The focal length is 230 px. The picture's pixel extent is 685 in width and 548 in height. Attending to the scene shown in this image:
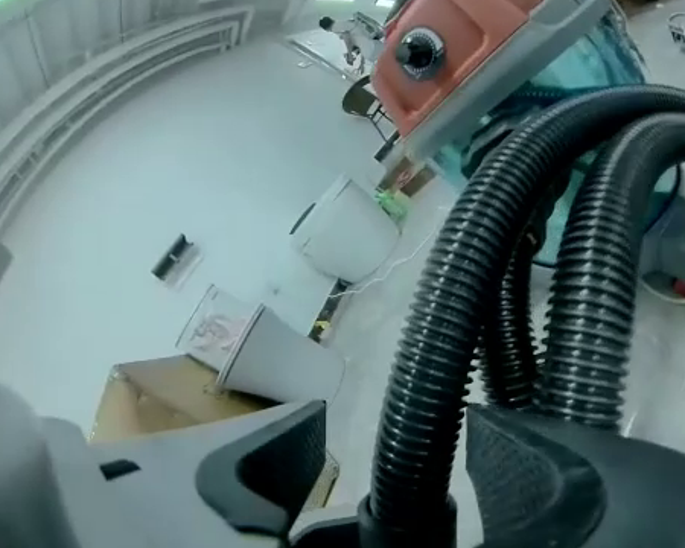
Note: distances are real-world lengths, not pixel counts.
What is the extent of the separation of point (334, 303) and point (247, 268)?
61.7 centimetres

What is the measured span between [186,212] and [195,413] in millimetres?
1361

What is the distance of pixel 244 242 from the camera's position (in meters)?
1.512

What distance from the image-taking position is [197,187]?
4.907 feet

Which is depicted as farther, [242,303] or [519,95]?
[242,303]

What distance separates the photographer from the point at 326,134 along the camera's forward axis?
2083 mm

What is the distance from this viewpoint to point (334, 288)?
5.389ft

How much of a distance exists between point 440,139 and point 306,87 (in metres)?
2.832

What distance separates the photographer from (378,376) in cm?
64.5

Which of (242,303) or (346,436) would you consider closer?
(346,436)

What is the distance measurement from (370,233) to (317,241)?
0.293 meters

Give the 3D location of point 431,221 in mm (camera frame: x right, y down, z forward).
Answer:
(390, -241, 964)

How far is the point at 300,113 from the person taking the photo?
2053 mm

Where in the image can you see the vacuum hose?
(423, 338)

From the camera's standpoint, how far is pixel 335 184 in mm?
1170

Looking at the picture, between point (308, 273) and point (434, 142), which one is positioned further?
point (308, 273)

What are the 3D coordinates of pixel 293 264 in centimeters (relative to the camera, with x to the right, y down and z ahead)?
(-33.7, -6.8, 158.8)

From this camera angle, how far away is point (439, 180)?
122.3 cm
